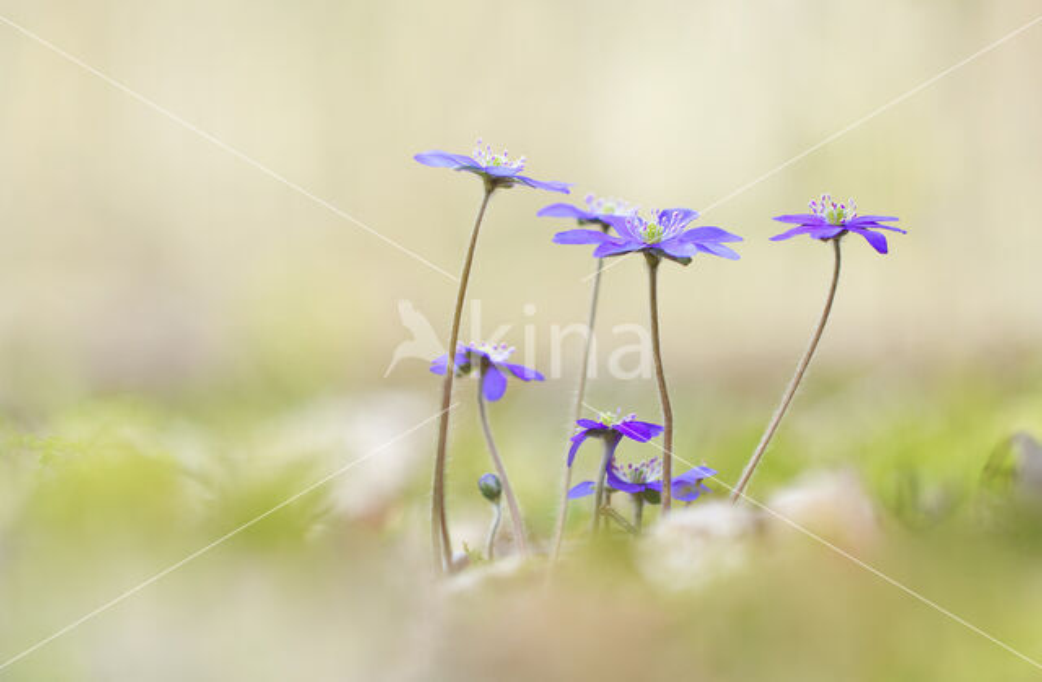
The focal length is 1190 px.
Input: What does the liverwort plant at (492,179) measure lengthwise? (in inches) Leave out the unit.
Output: 2.7
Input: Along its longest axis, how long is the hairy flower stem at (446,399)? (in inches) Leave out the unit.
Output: 2.4
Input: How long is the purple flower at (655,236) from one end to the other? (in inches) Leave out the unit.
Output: 1.2
